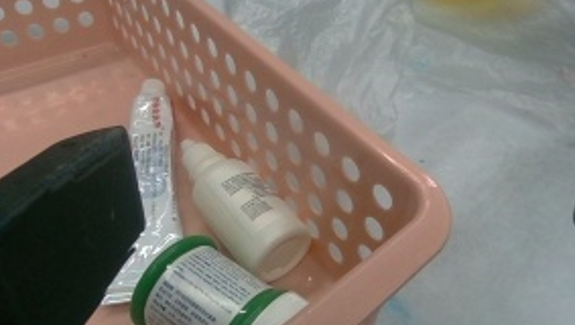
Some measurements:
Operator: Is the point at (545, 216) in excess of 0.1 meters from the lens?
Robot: yes
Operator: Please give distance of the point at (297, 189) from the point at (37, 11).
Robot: about 21.2 centimeters
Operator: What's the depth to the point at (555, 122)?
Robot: about 26.1 centimeters
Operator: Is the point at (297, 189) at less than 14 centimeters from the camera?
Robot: no
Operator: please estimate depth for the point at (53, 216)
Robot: about 6.7 centimeters
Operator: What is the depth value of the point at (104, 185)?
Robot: about 7.8 centimeters
